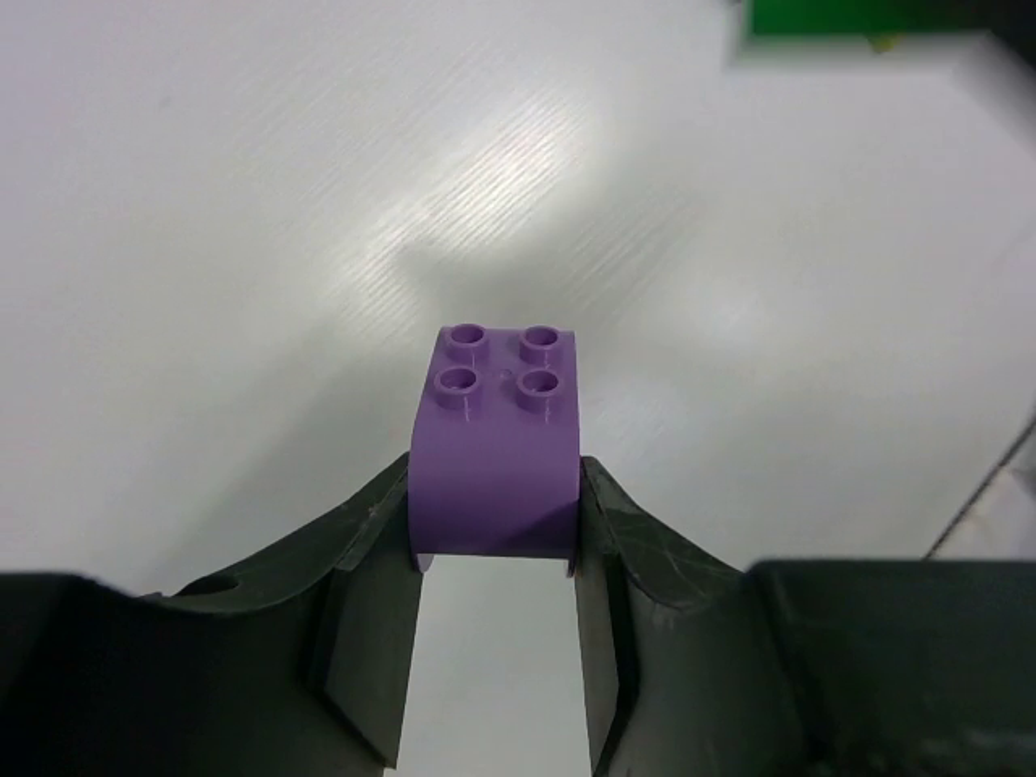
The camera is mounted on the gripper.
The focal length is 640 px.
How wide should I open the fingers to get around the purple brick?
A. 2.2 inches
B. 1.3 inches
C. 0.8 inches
B.
